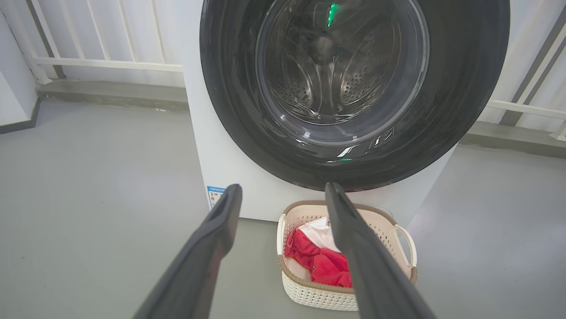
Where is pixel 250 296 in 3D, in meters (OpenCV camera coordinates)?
(-0.075, 0.325, 0.493)

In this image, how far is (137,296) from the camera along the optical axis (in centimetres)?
48.0

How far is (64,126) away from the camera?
1.162 m

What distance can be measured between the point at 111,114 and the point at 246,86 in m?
1.334

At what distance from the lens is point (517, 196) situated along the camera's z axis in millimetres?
849

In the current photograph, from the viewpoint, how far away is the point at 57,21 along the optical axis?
3.704 ft

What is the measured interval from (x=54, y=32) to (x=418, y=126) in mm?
1899

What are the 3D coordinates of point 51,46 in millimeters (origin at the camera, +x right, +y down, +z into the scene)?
(-1385, -655, 1193)

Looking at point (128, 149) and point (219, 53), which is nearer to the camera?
point (219, 53)

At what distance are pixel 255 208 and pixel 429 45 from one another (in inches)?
21.41

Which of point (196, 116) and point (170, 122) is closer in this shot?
point (196, 116)

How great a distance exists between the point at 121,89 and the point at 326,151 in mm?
1486

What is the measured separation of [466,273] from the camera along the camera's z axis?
1.849ft

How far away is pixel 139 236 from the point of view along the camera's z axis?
2.019ft

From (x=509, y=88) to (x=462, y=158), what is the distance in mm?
591

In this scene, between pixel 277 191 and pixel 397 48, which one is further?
pixel 277 191

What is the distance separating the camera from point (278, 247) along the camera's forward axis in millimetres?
434

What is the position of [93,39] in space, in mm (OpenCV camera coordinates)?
(-1085, -667, 1166)

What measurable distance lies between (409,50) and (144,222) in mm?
810

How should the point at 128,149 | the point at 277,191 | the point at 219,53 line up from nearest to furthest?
the point at 219,53 → the point at 277,191 → the point at 128,149

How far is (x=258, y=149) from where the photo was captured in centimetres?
46.9

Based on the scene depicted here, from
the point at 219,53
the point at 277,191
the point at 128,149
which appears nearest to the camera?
the point at 219,53

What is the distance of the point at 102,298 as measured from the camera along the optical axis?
473 mm
